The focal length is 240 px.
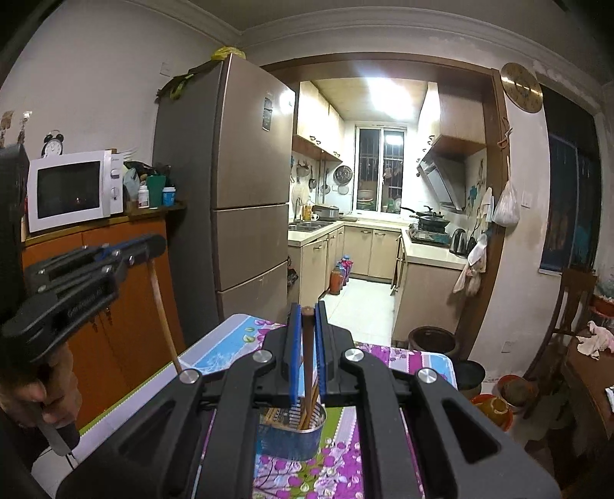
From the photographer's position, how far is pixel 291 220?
284.0 centimetres

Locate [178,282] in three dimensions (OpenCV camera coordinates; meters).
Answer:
(-0.675, 0.148, 1.086)

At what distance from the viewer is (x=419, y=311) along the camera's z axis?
63.26 inches

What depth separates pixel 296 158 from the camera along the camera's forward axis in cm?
275.9

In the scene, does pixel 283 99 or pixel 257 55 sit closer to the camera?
pixel 283 99

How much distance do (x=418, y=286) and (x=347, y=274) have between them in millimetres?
1491

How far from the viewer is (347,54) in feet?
3.56

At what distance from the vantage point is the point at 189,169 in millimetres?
912

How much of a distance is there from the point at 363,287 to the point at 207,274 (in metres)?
2.38

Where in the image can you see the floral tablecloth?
(338, 472)

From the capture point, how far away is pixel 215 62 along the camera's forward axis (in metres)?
0.74

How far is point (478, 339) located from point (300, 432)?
1.50 meters

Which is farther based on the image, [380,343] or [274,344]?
[380,343]

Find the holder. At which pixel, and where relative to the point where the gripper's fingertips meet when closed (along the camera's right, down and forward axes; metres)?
[290, 438], offset (-0.030, 0.251, 0.155)

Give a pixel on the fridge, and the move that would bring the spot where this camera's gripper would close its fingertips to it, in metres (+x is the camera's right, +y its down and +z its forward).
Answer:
[246,184], offset (-0.280, -0.345, 0.865)

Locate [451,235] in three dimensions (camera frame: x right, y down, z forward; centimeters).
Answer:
(134.3, -16.9, 192.5)

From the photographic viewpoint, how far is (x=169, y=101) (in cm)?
92.1

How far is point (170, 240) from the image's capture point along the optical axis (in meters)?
1.06

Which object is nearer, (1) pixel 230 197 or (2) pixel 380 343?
(1) pixel 230 197

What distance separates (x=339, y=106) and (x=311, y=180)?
1.14 metres
